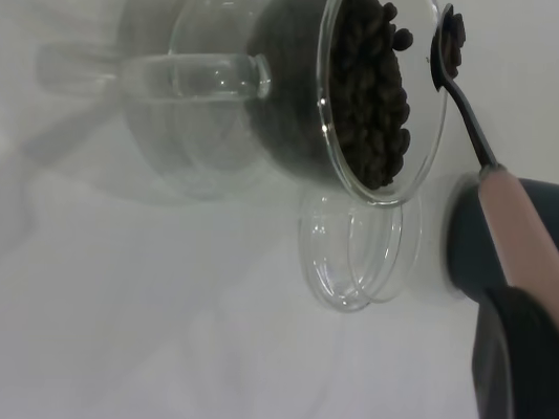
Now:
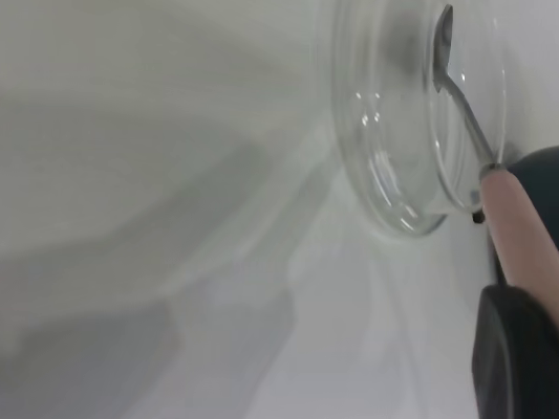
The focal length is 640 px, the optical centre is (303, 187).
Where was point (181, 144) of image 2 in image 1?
[222, 313]
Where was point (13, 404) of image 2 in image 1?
out of view
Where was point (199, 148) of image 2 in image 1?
[230, 310]
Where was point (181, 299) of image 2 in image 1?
[227, 379]
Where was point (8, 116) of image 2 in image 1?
[154, 340]
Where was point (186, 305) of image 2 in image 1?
[229, 381]
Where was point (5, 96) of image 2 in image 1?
[153, 333]
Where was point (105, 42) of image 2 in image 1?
[186, 290]
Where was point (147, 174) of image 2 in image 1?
[207, 334]
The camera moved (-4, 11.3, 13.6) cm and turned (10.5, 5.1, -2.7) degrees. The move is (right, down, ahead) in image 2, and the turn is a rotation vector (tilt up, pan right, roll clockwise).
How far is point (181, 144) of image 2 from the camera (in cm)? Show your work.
In image 1: (222, 313)
Lens distortion: small
Corrected for the turn = (222, 313) rotated by (-10.5, -5.1, 2.7) degrees = (148, 438)
Parallax in y = 438 - 144 = 294 px
Pixels from centre = 438 - 187 = 251 px
Depth = (focal length * move down - pixels from centre * move ahead) / parallax = (640 * 11.3 - 251 * 13.6) / 294 = (7232 - 3413.6) / 294 = 3818.4 / 294 = 13.0 cm
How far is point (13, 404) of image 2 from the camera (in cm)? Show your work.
In image 1: out of view, so can't triangulate
Depth by eye ≈ 9.9 cm
